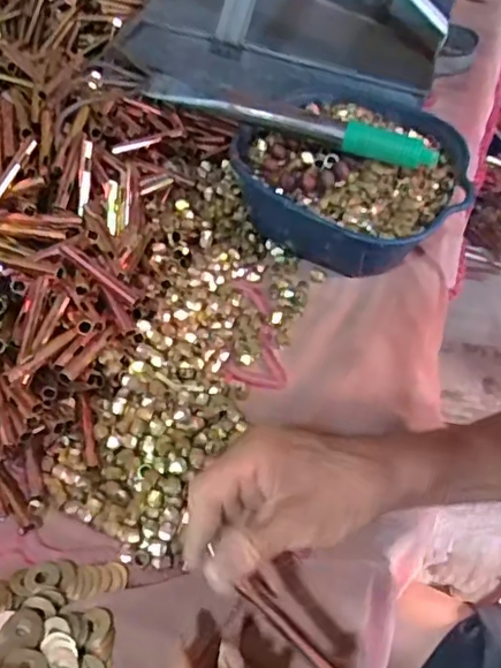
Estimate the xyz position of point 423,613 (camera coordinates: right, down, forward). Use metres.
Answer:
(0.149, 0.244, 0.548)

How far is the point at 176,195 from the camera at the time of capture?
661 mm

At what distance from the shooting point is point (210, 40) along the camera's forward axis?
744mm

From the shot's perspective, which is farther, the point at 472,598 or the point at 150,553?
the point at 472,598

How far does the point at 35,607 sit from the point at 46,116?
0.459 m

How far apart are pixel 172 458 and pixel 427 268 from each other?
0.336 m

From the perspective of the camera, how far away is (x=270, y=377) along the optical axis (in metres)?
0.568

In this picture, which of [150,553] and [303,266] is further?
[303,266]

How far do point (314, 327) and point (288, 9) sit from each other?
0.563m

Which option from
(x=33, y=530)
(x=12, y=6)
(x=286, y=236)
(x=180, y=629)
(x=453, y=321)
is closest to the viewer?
(x=180, y=629)

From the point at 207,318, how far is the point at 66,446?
0.179m

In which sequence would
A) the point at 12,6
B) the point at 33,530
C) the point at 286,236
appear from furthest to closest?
the point at 12,6 → the point at 286,236 → the point at 33,530

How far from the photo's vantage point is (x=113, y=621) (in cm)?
42.4

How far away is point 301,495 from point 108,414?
0.711 ft

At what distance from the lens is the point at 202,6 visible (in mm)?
887

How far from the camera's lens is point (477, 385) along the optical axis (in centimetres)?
118.9

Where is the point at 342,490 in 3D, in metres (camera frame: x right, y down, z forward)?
(0.050, 0.086, 0.350)

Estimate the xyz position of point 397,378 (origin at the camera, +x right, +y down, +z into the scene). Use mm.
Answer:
(130, 41, 578)

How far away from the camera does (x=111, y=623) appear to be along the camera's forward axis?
1.386 ft

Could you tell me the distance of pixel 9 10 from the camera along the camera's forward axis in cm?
91.2

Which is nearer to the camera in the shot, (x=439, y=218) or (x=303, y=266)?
(x=439, y=218)

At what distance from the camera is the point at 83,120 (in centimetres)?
65.6

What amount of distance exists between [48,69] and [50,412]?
0.378 meters
